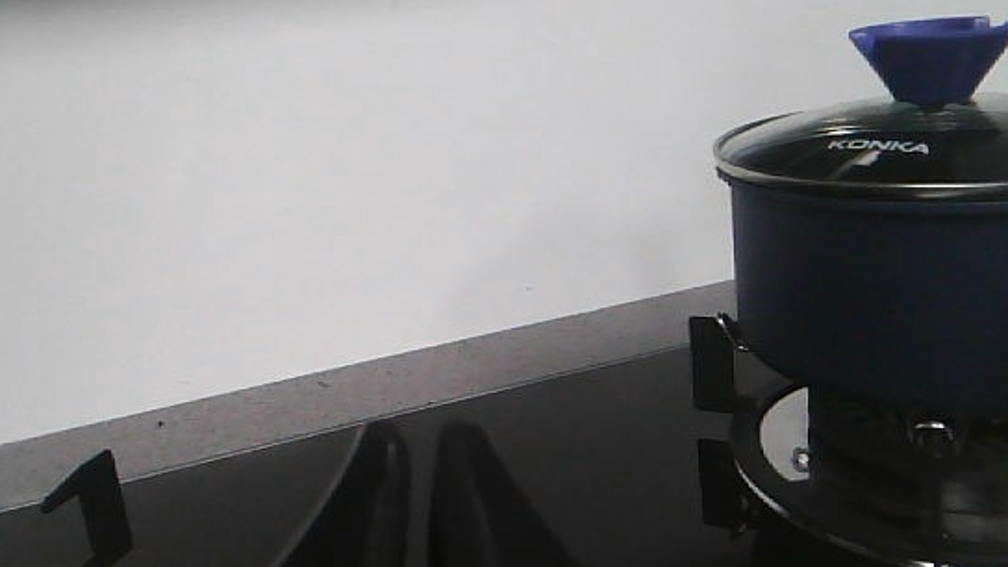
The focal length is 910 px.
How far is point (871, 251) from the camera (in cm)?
32.4
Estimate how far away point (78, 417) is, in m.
0.565
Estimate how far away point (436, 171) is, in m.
0.597
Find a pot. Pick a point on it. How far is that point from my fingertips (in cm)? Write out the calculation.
Where the fingertips would meet: pixel (420, 487), depth ≈ 11.6 cm
Pot: pixel (873, 208), depth ≈ 31.6 cm
Ahead = object depth - fingertip depth = 31.6 - 11.6 = 20.0 cm
Right of the fingertips ≈ 15.5 cm
Down from the fingertips ≈ -4.0 cm
Straight-line distance = sqrt(ahead^2 + right^2 + down^2) = sqrt(20.0^2 + 15.5^2 + (-4.0)^2) = 25.6 cm
